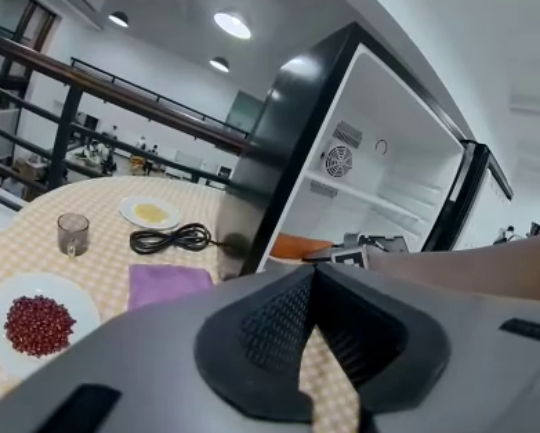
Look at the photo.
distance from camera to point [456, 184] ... 0.341 m.
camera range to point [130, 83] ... 3.515 m.
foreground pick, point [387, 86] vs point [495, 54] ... Point [387, 86].
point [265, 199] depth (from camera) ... 0.266 m.
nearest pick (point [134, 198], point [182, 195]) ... Point [134, 198].
